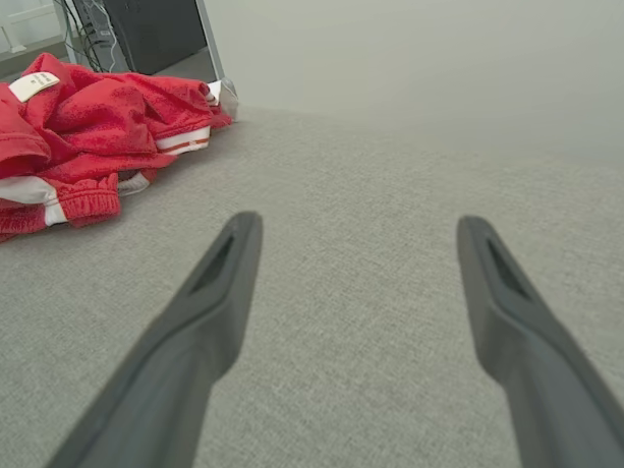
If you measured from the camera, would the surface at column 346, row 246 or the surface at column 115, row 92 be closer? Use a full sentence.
Of the surface at column 346, row 246 and the surface at column 115, row 92, nearest the camera position is the surface at column 346, row 246.
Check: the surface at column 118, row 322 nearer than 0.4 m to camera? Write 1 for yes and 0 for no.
1
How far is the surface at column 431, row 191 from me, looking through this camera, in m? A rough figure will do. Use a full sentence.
Along the camera's viewing axis, the surface at column 431, row 191 is 0.33 m out.
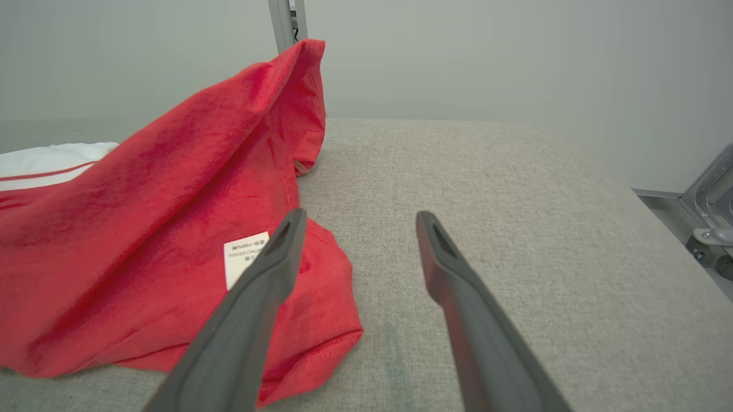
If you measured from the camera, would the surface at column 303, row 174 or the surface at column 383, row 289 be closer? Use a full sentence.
Of the surface at column 303, row 174 and the surface at column 383, row 289, nearest the camera position is the surface at column 383, row 289.
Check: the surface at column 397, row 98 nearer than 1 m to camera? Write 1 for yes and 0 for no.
1
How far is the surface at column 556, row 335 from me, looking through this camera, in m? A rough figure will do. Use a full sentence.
Along the camera's viewing axis, the surface at column 556, row 335 is 0.16 m out.
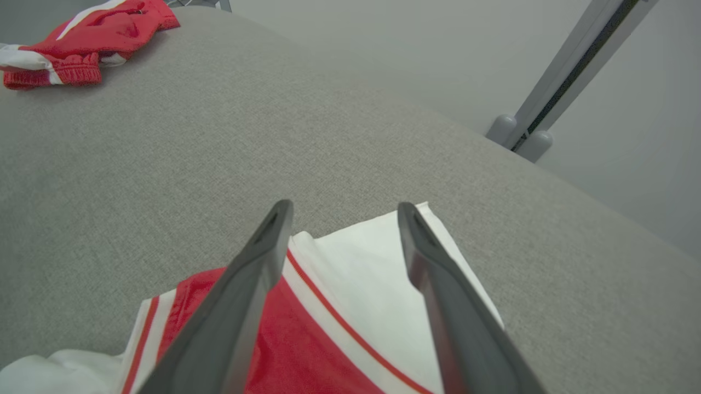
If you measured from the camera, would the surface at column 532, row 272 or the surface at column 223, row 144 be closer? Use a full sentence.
Of the surface at column 532, row 272 and the surface at column 223, row 144, nearest the camera position is the surface at column 532, row 272.
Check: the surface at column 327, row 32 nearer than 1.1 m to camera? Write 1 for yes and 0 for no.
1
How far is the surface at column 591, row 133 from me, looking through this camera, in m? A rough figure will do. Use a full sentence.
Along the camera's viewing axis, the surface at column 591, row 133 is 0.44 m out.
